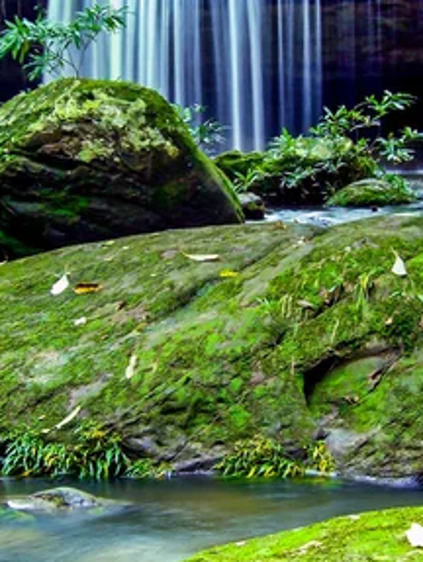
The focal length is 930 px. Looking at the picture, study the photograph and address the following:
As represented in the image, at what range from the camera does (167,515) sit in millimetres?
3498

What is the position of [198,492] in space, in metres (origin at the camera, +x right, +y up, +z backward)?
(-0.05, -0.84, -3.71)

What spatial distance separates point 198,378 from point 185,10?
13682mm

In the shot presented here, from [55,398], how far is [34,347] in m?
0.42

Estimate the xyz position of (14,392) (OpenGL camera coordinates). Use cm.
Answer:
(-92, -52, -432)

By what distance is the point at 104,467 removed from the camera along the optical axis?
13.0ft

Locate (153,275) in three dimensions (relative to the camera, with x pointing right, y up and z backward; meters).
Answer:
(-0.31, 0.03, -4.95)

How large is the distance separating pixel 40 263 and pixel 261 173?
708 centimetres

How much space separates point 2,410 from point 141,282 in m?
1.05

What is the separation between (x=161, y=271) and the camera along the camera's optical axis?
16.3 feet

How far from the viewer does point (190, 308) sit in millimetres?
4573

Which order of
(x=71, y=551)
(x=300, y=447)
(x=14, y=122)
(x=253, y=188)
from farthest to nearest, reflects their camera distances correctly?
1. (x=253, y=188)
2. (x=14, y=122)
3. (x=300, y=447)
4. (x=71, y=551)

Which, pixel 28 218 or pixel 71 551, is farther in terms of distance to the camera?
pixel 28 218

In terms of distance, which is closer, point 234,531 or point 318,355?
point 234,531

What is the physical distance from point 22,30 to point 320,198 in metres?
4.53

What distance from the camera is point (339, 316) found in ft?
13.9

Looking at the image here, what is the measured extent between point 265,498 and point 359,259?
138 centimetres

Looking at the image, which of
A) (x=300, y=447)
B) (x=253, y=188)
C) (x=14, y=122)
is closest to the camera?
(x=300, y=447)

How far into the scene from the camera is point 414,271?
14.2ft

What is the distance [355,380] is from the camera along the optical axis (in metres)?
4.02

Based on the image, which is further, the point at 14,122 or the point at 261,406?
the point at 14,122

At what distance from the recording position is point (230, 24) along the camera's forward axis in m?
16.8

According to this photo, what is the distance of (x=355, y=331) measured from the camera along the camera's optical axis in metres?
4.16
